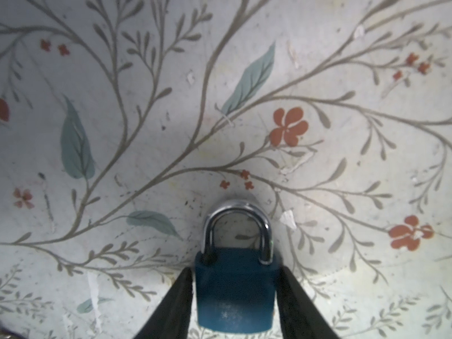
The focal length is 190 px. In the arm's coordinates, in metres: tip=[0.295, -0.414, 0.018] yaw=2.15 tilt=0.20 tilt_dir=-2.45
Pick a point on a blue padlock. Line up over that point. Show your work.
Blue padlock: at (234, 296)
Going straight down, the gripper lands at: (232, 279)
Error right in the picture ≈ 0.000 m
Error up in the picture ≈ 0.002 m
Picture right, in the arm's axes = (cos(yaw), sin(yaw)) = (cos(2.15), sin(2.15)) = (-0.547, 0.837)
Picture up, in the arm's axes = (-sin(yaw), cos(yaw)) = (-0.837, -0.547)
Move = error right × picture right + error up × picture up = 0.000 × (-0.547, 0.837) + 0.002 × (-0.837, -0.547) = (-0.002, -0.001) m
New position = tip + move = (0.295, -0.414) + (-0.002, -0.001) = (0.293, -0.415) m
Distance to move = √((-0.002)² + (-0.001)²) = 0.002 m
Lined up already (within 0.02 m)? 0.002 < 0.02, so yes
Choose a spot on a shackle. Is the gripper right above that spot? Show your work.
Shackle: at (238, 204)
Going straight down, the gripper lands at: (232, 279)
Error right in the picture ≈ 0.003 m
Error up in the picture ≈ 0.039 m
Picture right, in the arm's axes = (cos(yaw), sin(yaw)) = (cos(2.15), sin(2.15)) = (-0.547, 0.837)
Picture up, in the arm's axes = (-sin(yaw), cos(yaw)) = (-0.837, -0.547)
Move = error right × picture right + error up × picture up = 0.003 × (-0.547, 0.837) + 0.039 × (-0.837, -0.547) = (-0.034, -0.019) m
New position = tip + move = (0.295, -0.414) + (-0.034, -0.019) = (0.261, -0.433) m
Distance to move = √((-0.034)² + (-0.019)²) = 0.039 m
Lined up (within 0.02 m)? 0.039 ≥ 0.02, so no
